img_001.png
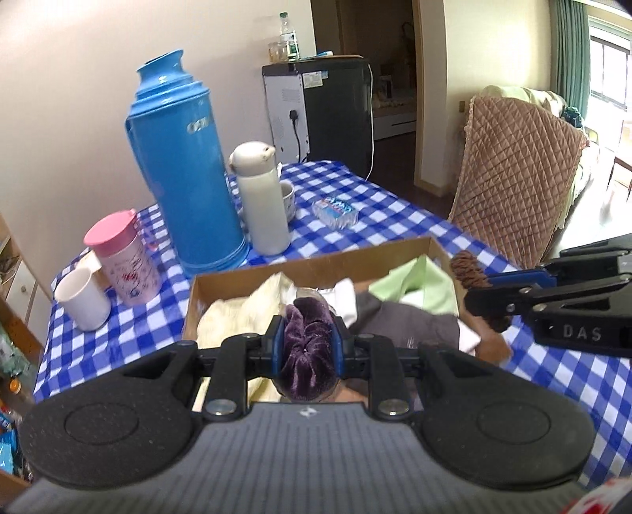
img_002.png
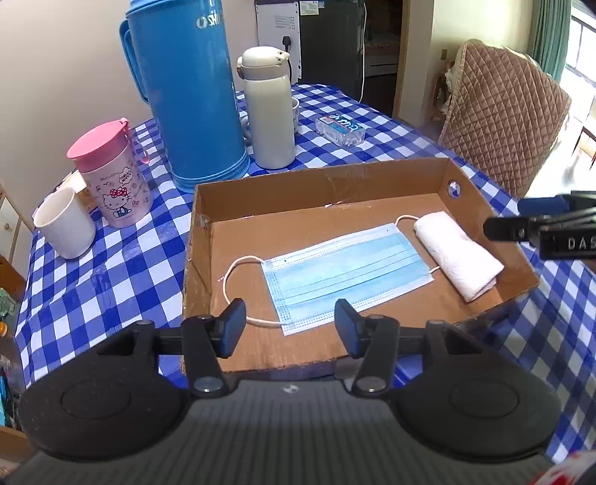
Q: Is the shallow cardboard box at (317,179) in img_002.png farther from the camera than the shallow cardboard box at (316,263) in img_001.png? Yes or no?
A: No.
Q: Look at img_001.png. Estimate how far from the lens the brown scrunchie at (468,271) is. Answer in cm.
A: 17.8cm.
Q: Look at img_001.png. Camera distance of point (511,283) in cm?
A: 15.2cm.
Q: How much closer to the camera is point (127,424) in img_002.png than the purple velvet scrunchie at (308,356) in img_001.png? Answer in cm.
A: 8.7cm.
